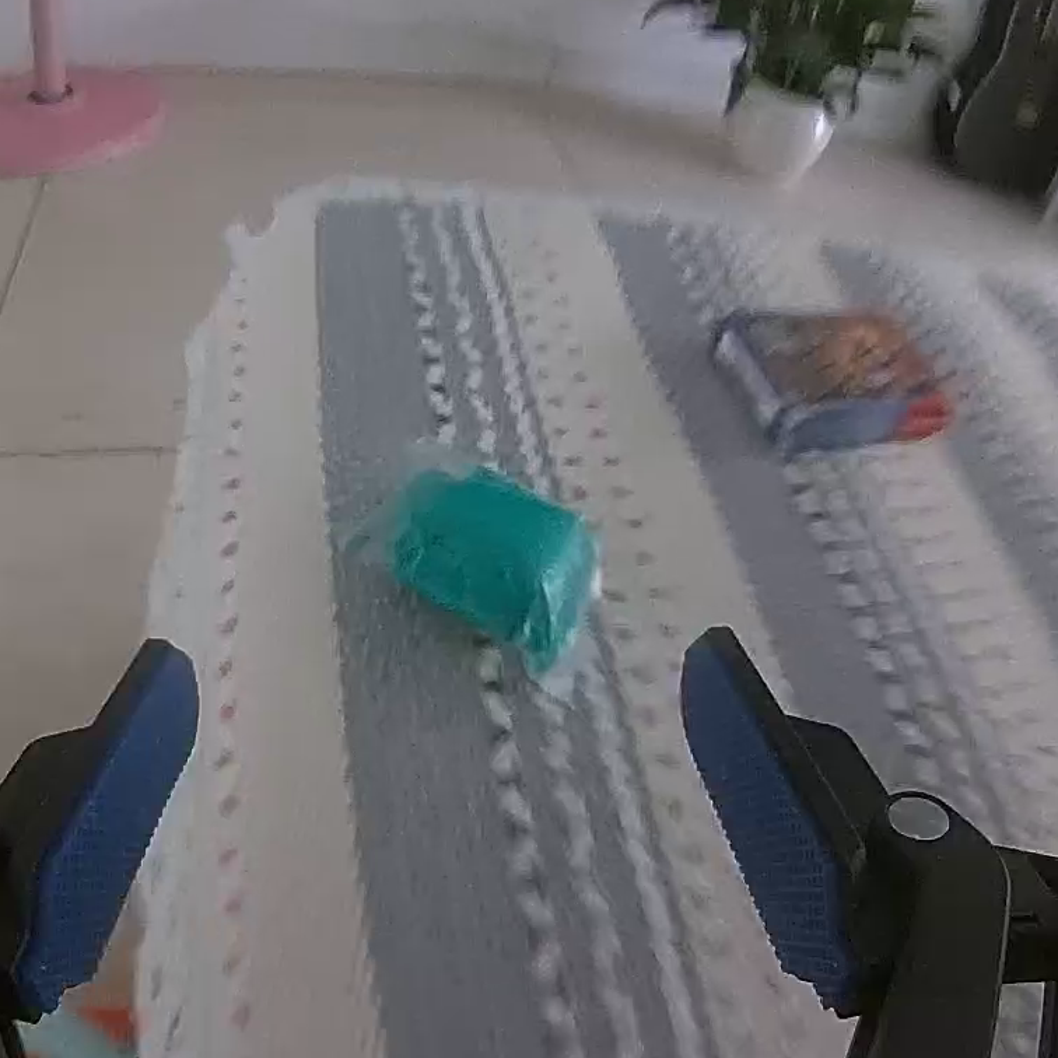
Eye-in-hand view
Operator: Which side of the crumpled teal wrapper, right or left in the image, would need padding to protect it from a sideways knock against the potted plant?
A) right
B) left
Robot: A) right
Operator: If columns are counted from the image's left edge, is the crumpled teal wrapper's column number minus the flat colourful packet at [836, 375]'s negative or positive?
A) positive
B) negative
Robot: B) negative
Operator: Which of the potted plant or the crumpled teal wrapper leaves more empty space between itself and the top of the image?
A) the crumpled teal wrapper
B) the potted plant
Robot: A) the crumpled teal wrapper
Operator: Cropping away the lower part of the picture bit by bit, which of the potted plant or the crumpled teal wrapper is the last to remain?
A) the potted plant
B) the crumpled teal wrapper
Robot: A) the potted plant
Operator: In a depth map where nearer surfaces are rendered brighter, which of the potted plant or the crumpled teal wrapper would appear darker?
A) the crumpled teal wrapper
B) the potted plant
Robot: B) the potted plant
